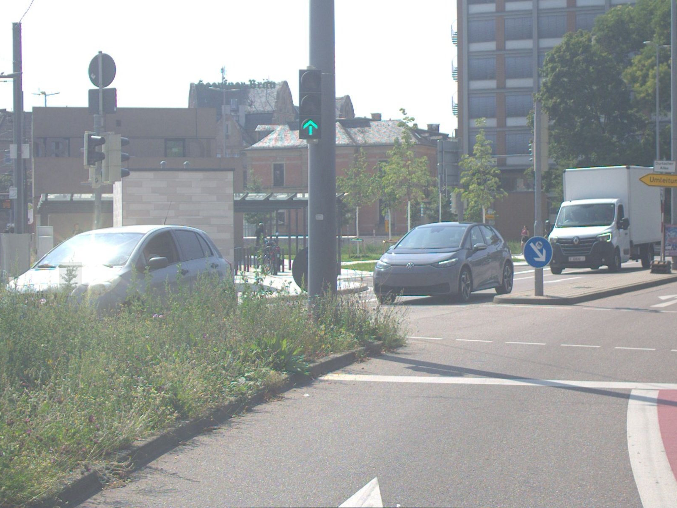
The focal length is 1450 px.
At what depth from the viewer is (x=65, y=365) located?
9761mm

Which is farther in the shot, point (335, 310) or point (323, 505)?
point (335, 310)

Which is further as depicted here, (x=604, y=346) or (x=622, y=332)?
(x=622, y=332)

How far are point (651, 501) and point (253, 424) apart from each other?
11.9ft

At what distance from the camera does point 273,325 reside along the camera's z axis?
1386cm

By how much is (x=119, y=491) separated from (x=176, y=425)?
1731 millimetres

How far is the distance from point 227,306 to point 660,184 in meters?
25.4

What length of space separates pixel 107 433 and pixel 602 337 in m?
12.0

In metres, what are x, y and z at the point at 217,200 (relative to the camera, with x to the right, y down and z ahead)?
(-2.95, -1.30, 35.28)

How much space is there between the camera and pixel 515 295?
26.9 metres

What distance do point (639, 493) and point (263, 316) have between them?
20.2ft

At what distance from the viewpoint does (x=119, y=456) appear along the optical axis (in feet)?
28.0

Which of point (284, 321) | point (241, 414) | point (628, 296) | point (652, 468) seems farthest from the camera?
point (628, 296)

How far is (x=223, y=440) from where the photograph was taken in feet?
32.9

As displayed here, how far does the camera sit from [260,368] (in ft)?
40.4

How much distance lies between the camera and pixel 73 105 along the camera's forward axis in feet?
236

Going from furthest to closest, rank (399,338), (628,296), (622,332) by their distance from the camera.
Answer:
1. (628,296)
2. (622,332)
3. (399,338)

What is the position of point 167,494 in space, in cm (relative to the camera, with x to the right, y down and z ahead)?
(-94, 132, 800)

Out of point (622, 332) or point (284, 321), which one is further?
point (622, 332)

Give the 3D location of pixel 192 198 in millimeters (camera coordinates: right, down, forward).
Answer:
(-3539, -1333, 35192)

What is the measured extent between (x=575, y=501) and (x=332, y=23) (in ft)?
32.2

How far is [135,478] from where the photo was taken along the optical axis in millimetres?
8206

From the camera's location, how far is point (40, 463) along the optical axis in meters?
7.50
